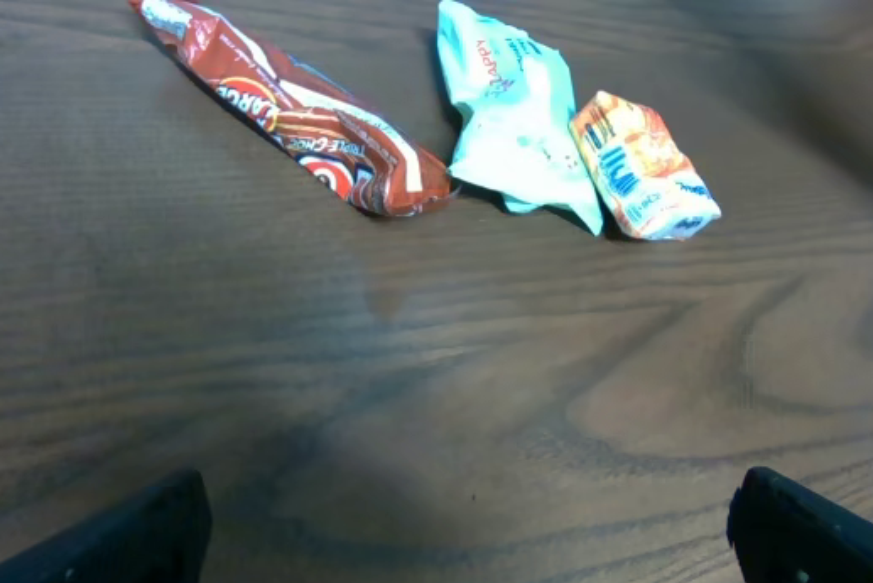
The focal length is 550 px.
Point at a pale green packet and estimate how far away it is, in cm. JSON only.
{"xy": [512, 103], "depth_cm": 26.0}
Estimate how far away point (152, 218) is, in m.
0.208
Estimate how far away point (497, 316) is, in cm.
23.3
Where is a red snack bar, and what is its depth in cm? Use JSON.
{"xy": [287, 130], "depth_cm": 22.7}
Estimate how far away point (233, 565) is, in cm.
16.3
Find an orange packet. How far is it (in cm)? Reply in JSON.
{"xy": [642, 166], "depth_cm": 25.4}
